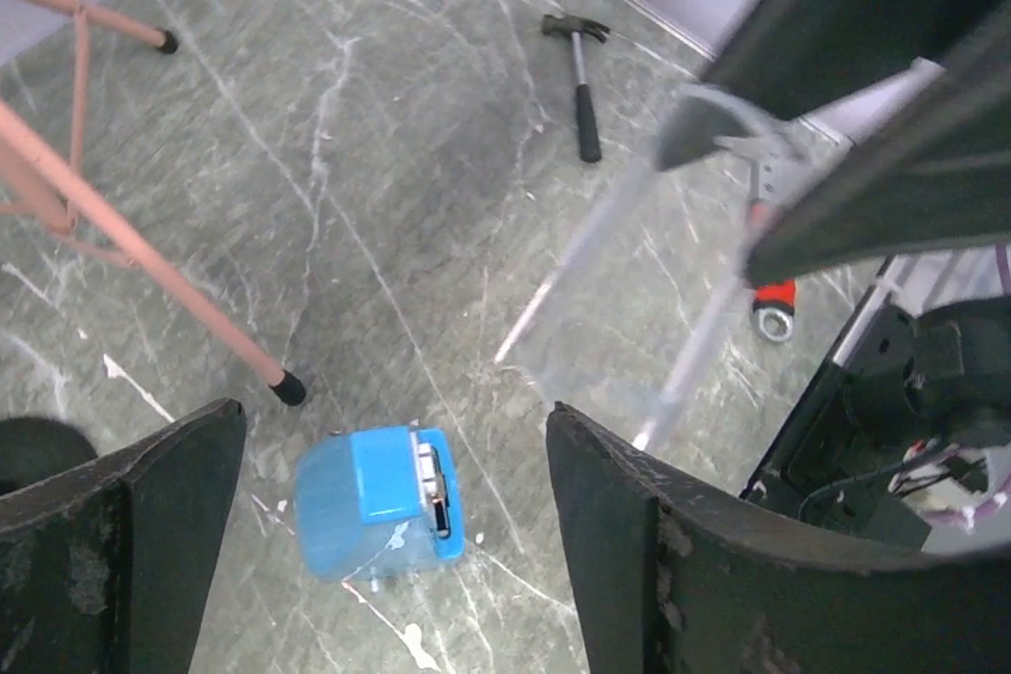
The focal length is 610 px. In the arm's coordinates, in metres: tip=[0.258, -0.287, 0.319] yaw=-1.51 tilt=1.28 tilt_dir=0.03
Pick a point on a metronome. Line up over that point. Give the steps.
Metronome: at (386, 485)
Going straight down, the gripper lands at: (379, 483)
Gap right in the image: about 0.003 m
Gap up in the image: about 0.000 m
Image right, in the arm's axes = (cos(yaw), sin(yaw)) = (cos(-1.51), sin(-1.51)) = (0.061, -0.998)
Image up, in the arm's axes = (-sin(yaw), cos(yaw)) = (0.998, 0.061)
Move = gap right * image right + gap up * image up = 0.003 * (0.061, -0.998) + 0.000 * (0.998, 0.061) = (0.000, -0.003) m
New position = tip + move = (0.258, -0.287) + (0.000, -0.003) = (0.258, -0.290) m
Distance to move = sqrt(0.000^2 + (-0.003)^2) = 0.003 m
Lined up before the move (within 0.02 m)? 0.003 < 0.02, so yes
